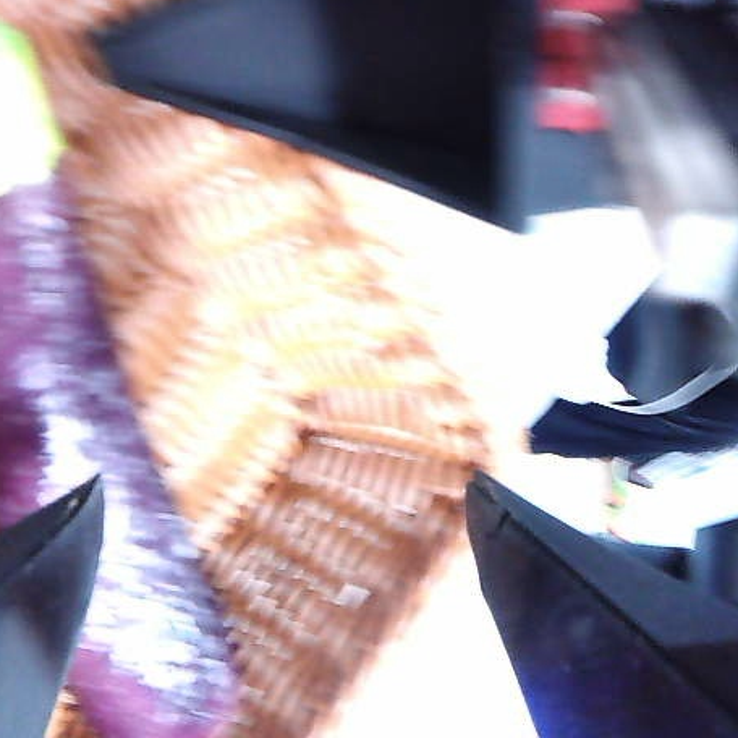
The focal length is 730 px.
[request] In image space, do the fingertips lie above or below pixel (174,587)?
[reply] above
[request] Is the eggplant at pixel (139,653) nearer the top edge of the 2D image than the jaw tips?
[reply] no
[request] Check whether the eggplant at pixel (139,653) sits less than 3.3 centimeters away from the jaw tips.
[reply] no
